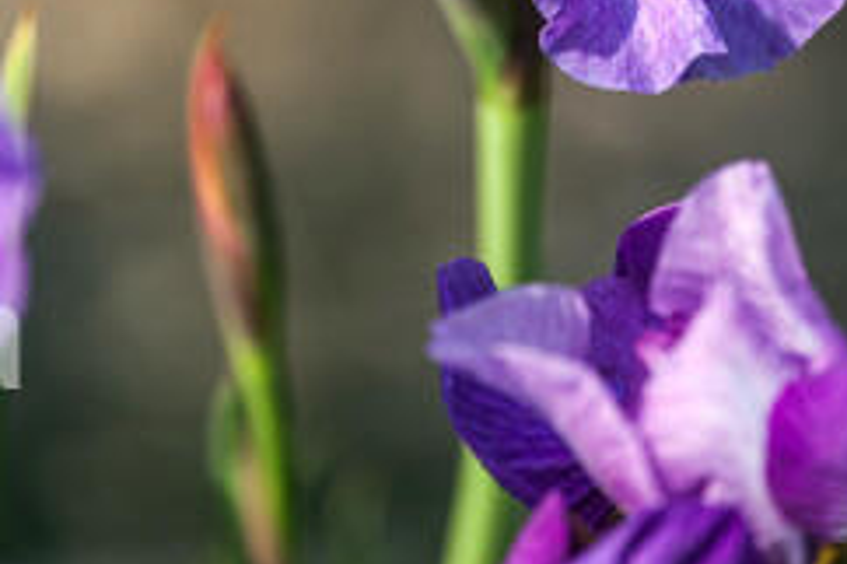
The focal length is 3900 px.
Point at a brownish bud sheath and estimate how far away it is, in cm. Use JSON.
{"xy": [232, 197], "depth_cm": 50.6}
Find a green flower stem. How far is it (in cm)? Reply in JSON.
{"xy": [512, 267], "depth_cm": 49.2}
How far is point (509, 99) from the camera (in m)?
0.49
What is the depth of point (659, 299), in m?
0.41
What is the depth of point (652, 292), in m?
0.41
